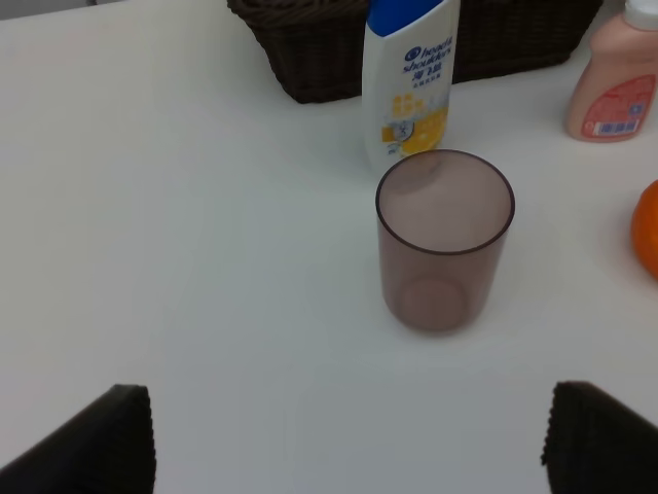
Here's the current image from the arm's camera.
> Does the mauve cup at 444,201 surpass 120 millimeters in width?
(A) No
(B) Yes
A
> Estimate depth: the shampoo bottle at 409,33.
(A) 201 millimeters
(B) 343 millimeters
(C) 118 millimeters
B
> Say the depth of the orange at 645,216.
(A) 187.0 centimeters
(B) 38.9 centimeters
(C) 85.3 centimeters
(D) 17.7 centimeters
B
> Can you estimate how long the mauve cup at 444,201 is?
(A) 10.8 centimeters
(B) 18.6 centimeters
A
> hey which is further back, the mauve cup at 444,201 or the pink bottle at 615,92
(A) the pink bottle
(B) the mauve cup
A
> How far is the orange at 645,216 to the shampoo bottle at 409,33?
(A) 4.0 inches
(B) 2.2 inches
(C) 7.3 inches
C
